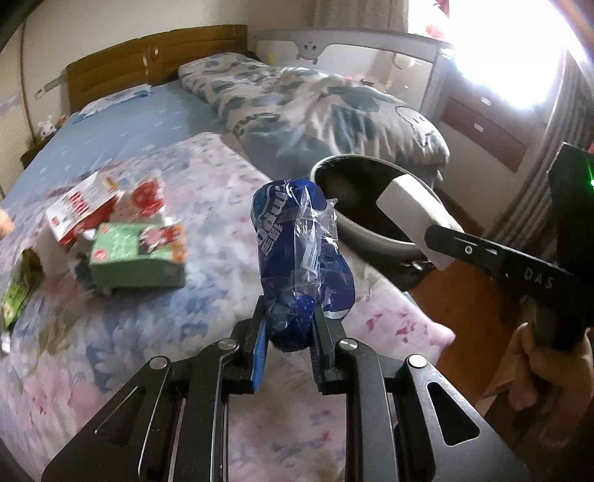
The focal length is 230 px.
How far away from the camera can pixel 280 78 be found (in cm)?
86.6

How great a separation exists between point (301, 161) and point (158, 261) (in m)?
0.285

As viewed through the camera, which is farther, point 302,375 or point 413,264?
point 413,264

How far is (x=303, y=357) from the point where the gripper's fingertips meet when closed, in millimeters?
54

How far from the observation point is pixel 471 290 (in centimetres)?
94.2

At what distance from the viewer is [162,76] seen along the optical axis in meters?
1.392

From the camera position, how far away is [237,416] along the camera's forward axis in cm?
11.8

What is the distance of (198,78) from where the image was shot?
3.531 ft

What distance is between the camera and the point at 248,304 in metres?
0.178

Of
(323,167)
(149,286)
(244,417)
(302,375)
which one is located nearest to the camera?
(244,417)

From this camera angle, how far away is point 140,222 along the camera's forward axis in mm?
188

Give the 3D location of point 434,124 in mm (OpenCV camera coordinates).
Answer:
(555, -447, 638)

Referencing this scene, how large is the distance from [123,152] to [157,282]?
631mm

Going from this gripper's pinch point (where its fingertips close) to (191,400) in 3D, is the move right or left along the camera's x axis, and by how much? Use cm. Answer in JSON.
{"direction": "left", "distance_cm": 2.6}

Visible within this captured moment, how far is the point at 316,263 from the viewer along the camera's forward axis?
10.6 cm

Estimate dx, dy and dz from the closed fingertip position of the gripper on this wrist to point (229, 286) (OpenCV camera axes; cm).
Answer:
(-4.8, 0.1, 5.8)

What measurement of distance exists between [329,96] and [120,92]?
186.0cm

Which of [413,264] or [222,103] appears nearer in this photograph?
[413,264]

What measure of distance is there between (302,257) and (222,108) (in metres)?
0.739

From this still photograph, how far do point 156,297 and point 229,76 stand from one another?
4.371ft

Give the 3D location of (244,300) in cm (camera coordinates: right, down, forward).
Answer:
(-3.4, 4.6, 18.0)

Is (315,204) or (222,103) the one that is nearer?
(315,204)

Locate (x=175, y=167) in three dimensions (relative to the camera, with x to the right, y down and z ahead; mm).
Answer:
(-176, -121, 317)

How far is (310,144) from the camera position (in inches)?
14.95

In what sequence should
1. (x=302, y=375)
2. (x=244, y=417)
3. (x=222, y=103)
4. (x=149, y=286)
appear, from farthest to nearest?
(x=222, y=103) > (x=149, y=286) > (x=302, y=375) > (x=244, y=417)

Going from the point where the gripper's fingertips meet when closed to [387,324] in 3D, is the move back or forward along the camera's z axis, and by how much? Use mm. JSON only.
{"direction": "forward", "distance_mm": 39}

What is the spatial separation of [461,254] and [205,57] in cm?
231.8
